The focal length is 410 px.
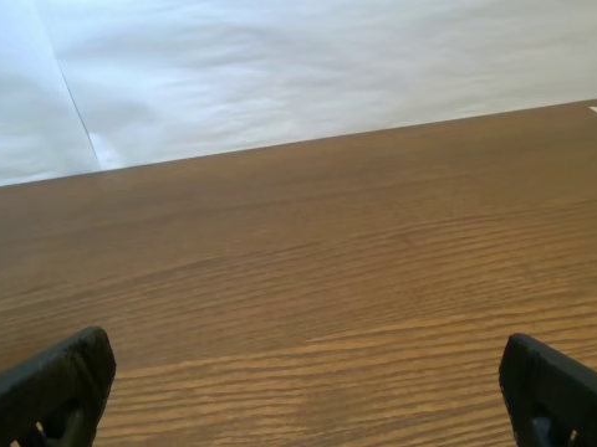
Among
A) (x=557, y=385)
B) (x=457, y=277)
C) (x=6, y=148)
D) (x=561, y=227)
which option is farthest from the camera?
(x=6, y=148)

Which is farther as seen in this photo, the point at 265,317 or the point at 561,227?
the point at 561,227

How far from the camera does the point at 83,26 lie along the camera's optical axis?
510 mm

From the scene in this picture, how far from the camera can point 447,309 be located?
320mm

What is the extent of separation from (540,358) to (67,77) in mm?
620

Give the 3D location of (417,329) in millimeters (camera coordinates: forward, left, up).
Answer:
(306, -91, -81)

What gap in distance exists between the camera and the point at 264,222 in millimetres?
452

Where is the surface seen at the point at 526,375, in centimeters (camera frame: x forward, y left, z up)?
(8.4, -4.8, -3.2)

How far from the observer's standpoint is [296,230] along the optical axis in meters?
0.433

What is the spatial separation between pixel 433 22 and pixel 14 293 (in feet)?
1.959

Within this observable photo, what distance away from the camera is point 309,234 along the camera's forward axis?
425 millimetres

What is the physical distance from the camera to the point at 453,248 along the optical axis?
381 millimetres

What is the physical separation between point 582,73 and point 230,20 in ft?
1.784

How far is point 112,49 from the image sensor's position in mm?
527

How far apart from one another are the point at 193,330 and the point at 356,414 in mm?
147

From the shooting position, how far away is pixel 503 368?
95 millimetres

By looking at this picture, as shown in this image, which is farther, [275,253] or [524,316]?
[275,253]
